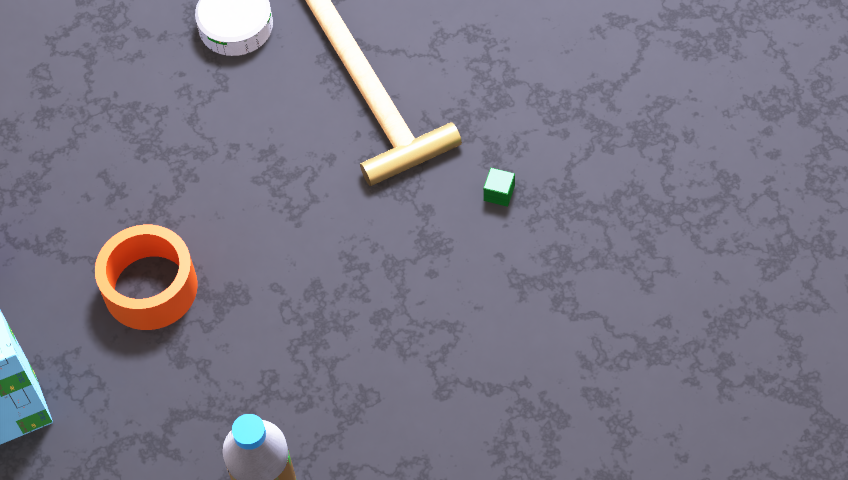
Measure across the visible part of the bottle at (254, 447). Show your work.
Real size ≈ 5.8 cm
Endpoints: (223, 447), (286, 447)
Size in the image = 286 - 223 = 63 px
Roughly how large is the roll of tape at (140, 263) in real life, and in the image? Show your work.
Real size ≈ 10.8 cm
Endpoints: (129, 228), (162, 326)
Size in the image = √((162 - 129)² + (326 - 228)²) = 103 px
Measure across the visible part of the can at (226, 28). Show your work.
Real size ≈ 8.1 cm
Endpoints: (198, 28), (271, 28)
Size in the image = 271 - 198 = 73 px
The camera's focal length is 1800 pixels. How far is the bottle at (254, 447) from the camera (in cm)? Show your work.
Distance from the camera = focal length · real size / size in the image = 1800 · 5.8 / 63 = 165.7 cm
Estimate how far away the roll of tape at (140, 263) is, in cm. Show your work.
Distance from the camera = focal length · real size / size in the image = 1800 · 10.8 / 103 = 188.7 cm
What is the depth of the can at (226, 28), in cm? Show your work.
Distance from the camera = focal length · real size / size in the image = 1800 · 8.1 / 73 = 199.7 cm
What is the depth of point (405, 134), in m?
1.94
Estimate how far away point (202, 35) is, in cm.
202.4
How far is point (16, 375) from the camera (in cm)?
171.3
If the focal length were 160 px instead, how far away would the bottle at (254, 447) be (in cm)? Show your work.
Distance from the camera = focal length · real size / size in the image = 160 · 5.8 / 63 = 14.7 cm
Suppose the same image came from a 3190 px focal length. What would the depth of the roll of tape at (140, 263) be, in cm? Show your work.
Distance from the camera = focal length · real size / size in the image = 3190 · 10.8 / 103 = 334.5 cm
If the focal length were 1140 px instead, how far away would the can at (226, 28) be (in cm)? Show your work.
Distance from the camera = focal length · real size / size in the image = 1140 · 8.1 / 73 = 126.5 cm
